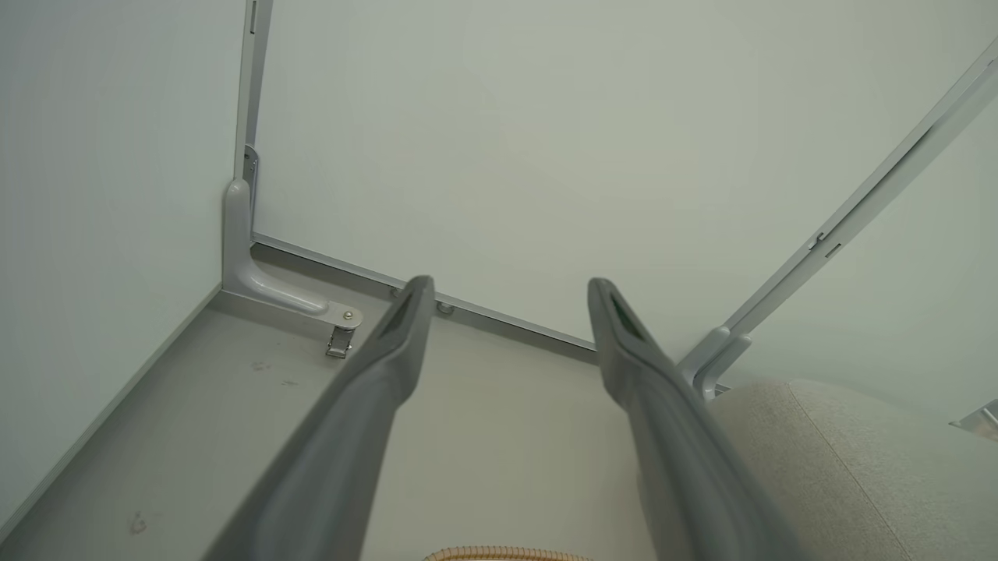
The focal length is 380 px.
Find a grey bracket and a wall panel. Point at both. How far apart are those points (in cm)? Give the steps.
Grey bracket: pixel (273, 287), depth ~ 57.9 cm
Wall panel: pixel (499, 140), depth ~ 58.7 cm
Difference in the image plane ~ 41.7 cm
Depth difference = 58.7 - 57.9 = 0.8 cm
Distance = sqrt(difference in the image plane**2 + depth difference**2) = sqrt(41.7**2 + 0.8**2) = 41.7 cm
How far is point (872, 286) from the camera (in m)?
0.77
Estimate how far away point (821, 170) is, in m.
0.63
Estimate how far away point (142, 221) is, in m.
0.35
